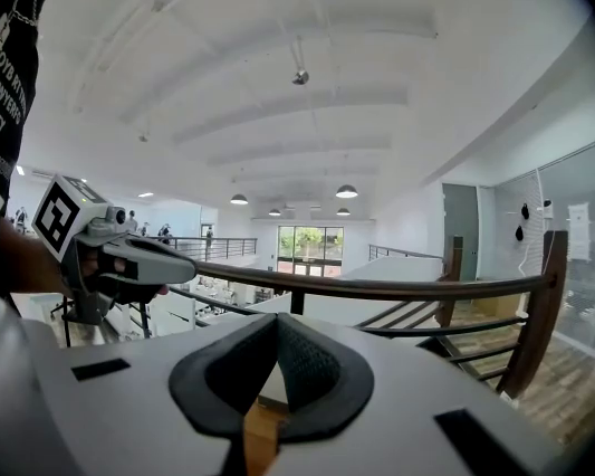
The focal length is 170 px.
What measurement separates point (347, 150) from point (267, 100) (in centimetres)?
264.2

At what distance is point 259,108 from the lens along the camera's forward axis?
299.9cm

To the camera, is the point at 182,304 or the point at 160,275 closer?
the point at 160,275

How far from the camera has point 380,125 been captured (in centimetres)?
336.6

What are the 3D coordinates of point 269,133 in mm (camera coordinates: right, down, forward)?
(-663, -2675, 3839)

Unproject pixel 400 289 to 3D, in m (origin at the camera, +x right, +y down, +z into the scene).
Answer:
(0.442, 0.222, 0.667)

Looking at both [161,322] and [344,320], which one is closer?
[161,322]

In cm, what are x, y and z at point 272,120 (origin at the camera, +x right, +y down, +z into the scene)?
(-50.6, -270.4, 335.1)

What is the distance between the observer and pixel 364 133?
3.736m

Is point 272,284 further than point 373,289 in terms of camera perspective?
Yes

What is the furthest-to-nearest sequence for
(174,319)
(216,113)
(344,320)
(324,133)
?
(324,133)
(216,113)
(344,320)
(174,319)

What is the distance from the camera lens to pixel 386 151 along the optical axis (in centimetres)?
421.3

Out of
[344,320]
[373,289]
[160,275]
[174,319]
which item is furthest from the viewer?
[344,320]

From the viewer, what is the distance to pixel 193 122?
309.2 cm

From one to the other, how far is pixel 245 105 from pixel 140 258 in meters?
4.011

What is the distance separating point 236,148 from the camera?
4.423m

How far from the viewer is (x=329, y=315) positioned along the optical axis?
2122 mm

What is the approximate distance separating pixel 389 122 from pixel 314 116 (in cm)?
175.2

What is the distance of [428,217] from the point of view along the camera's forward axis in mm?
2918

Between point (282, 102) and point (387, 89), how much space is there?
204.6 centimetres

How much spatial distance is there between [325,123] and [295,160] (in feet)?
6.061

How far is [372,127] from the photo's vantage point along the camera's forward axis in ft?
11.444

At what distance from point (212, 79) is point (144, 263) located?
363.0cm
